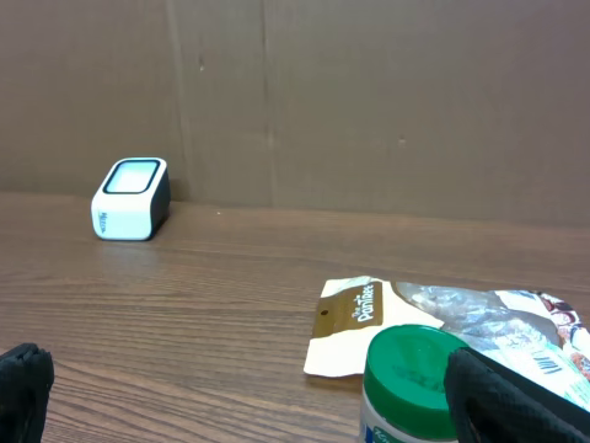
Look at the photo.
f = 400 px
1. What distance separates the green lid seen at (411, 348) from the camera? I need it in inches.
Around 9.3in.
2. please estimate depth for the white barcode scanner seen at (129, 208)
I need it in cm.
Somewhere near 55.1cm.
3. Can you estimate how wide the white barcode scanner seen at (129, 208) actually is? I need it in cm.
Probably around 11.3cm.
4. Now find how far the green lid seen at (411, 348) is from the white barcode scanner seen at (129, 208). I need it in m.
About 0.423m, straight-line.
